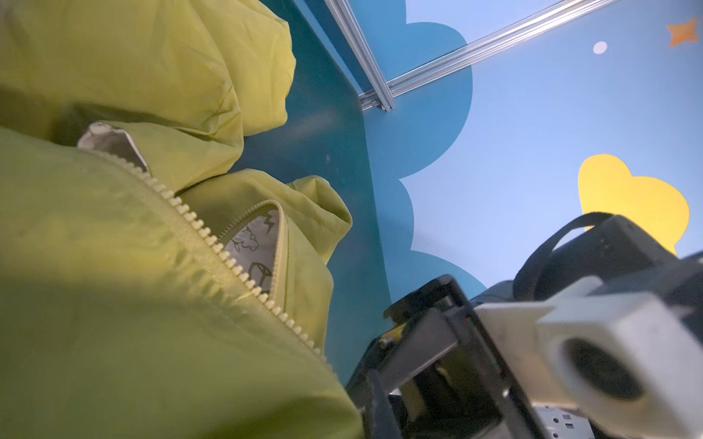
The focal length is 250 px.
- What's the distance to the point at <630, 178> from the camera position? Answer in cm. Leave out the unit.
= 56.0
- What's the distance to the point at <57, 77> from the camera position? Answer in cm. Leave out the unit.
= 12.8
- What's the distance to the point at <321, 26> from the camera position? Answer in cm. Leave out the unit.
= 52.0
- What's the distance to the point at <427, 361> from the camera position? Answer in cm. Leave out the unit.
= 11.8
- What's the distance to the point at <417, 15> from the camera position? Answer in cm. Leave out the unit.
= 52.9
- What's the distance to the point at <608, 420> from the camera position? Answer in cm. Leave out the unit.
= 7.4
